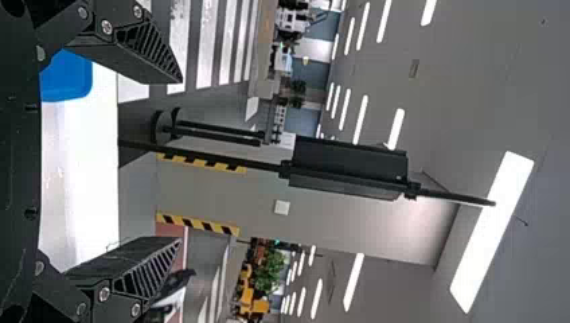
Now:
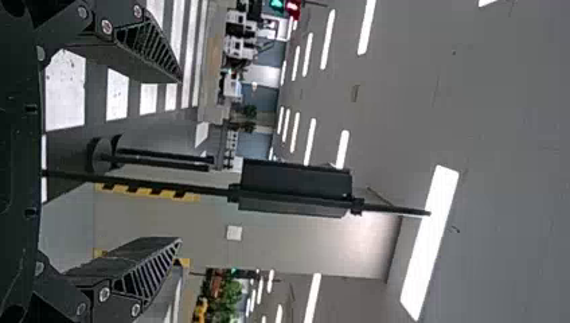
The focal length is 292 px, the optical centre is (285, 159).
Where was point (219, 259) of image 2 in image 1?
[265, 231]
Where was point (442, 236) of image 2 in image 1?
[506, 228]
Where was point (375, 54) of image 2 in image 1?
[440, 25]
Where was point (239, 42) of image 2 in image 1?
[292, 14]
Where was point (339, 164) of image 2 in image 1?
[391, 145]
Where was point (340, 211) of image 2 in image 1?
[393, 194]
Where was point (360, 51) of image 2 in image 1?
[424, 22]
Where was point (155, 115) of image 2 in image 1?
[210, 88]
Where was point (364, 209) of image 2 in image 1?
[420, 194]
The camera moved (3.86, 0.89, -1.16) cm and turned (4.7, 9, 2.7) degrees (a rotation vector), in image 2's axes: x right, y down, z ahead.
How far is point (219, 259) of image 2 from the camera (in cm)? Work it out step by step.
Match in image 1: (265, 231)
Lens distortion: small
Without the rotation = (265, 231) rotated by (-4.7, -9, -2.7) degrees = (221, 261)
Disparity in x = 221 - 219 = 2 px, too small to triangulate
Depth by eye ≈ 251.7 cm
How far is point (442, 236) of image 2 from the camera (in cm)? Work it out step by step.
Match in image 1: (506, 228)
Lens distortion: small
Without the rotation = (506, 228) rotated by (-4.7, -9, -2.7) degrees = (448, 237)
Disparity in x = 448 - 442 = 6 px, too small to triangulate
Depth by eye ≈ 208.4 cm
